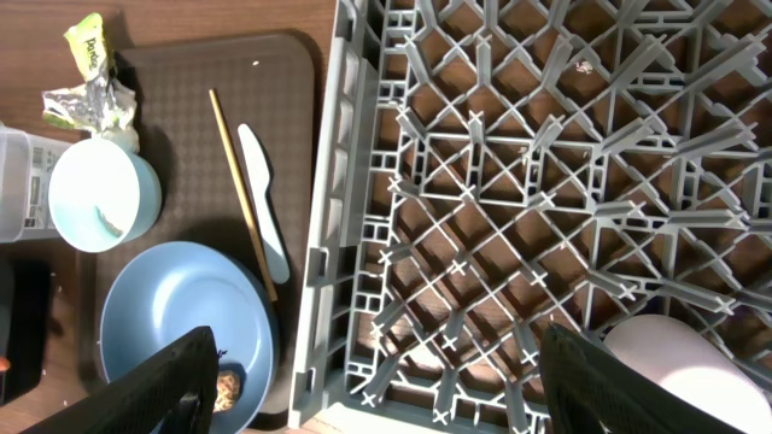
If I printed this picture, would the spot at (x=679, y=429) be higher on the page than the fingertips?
No.
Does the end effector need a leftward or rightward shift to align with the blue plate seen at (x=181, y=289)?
Left.
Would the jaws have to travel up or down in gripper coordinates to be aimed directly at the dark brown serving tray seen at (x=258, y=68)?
Up.
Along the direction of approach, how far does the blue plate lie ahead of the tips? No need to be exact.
29 centimetres.
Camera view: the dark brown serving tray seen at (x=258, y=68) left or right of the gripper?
Left.
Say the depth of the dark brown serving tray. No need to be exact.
42 centimetres.
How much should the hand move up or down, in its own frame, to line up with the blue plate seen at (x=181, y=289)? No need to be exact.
Down by 18 centimetres.
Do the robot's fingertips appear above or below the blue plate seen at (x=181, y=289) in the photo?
Below.
